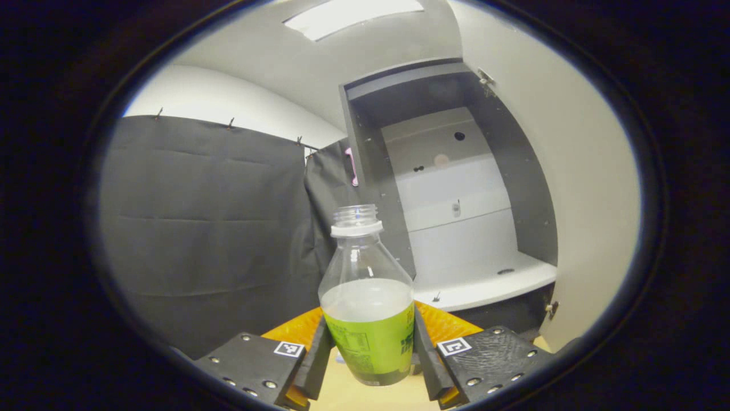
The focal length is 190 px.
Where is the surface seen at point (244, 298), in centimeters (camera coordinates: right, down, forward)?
(-60.9, 51.5, 67.5)

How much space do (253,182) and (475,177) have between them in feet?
3.747

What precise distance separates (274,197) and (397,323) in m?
1.139

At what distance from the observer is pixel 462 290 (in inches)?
13.62

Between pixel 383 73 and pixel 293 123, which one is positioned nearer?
pixel 383 73

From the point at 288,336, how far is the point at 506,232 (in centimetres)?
66.3

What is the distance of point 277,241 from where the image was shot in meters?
0.958

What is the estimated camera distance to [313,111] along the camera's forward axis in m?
2.313

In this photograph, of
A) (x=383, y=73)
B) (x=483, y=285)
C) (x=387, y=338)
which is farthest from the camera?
(x=383, y=73)

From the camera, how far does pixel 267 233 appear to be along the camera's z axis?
0.929 m

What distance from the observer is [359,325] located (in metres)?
0.082

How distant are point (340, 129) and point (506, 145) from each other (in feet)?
9.967

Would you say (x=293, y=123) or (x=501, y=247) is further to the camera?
(x=293, y=123)

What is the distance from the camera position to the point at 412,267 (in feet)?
1.744

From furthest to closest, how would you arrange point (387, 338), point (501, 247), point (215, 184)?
1. point (215, 184)
2. point (501, 247)
3. point (387, 338)

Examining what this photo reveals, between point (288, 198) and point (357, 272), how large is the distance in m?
1.156

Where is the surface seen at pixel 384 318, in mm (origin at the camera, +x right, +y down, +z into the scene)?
(11, 69, 84)

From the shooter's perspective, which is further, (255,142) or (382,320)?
(255,142)

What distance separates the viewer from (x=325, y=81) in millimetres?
1777

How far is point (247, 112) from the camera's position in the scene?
4.363ft

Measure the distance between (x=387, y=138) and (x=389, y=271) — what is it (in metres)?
0.671

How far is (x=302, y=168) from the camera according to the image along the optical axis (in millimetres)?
1344

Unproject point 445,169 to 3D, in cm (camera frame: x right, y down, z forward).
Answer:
(28.1, -16.0, 58.0)
